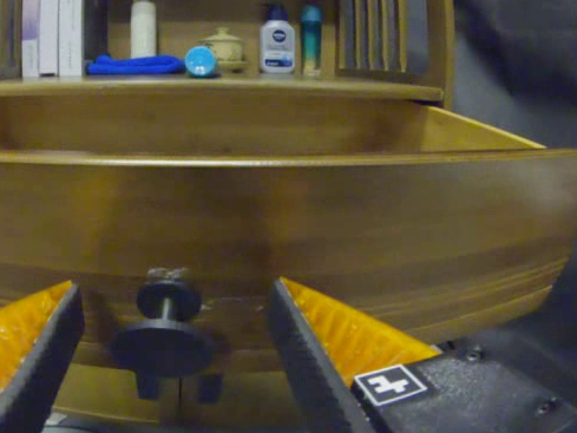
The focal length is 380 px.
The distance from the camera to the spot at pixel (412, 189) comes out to 0.15 m.
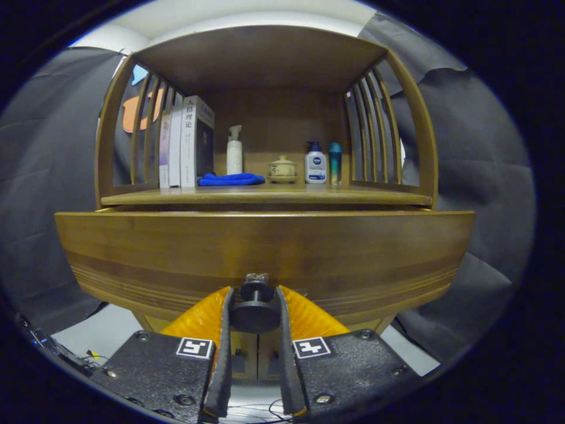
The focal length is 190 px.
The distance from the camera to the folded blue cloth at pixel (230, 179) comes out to 0.40 m.
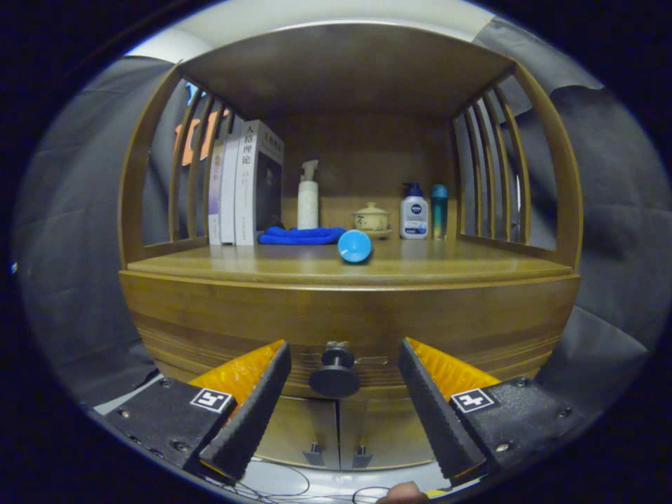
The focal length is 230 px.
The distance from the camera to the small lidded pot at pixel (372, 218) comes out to 0.44 m.
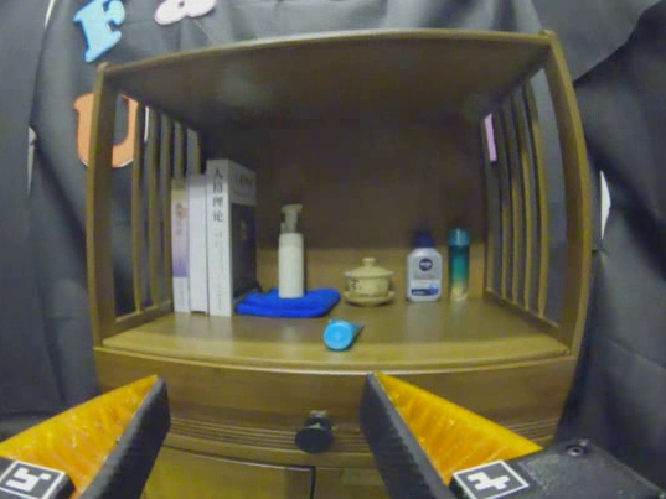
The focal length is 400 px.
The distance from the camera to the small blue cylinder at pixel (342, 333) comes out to 0.43 m.
